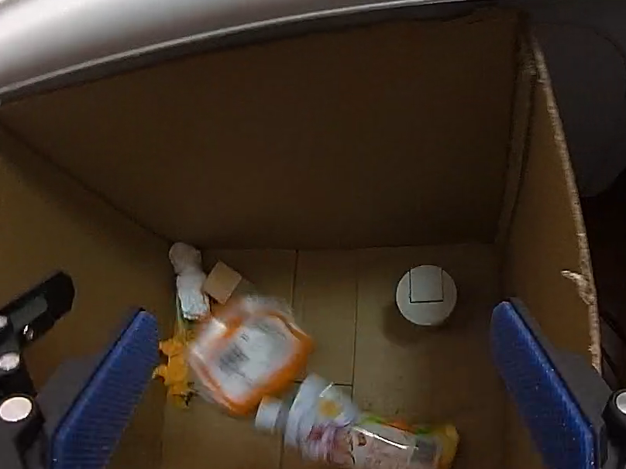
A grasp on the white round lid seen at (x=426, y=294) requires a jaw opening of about 2.0 in.
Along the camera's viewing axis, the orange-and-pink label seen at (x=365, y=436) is 14.6 in out.
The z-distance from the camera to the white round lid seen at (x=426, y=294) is 14.4 in.
